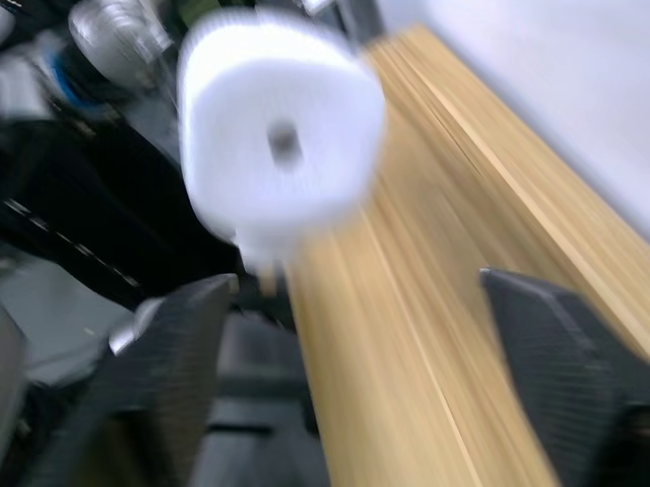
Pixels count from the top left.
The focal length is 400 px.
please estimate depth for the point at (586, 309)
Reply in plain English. Looks like 74 mm.
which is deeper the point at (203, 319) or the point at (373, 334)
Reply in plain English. The point at (373, 334), by depth.
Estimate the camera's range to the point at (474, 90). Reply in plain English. 447 mm or so.
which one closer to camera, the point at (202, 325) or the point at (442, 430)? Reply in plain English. That's the point at (202, 325).
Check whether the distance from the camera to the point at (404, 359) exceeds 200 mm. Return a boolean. true
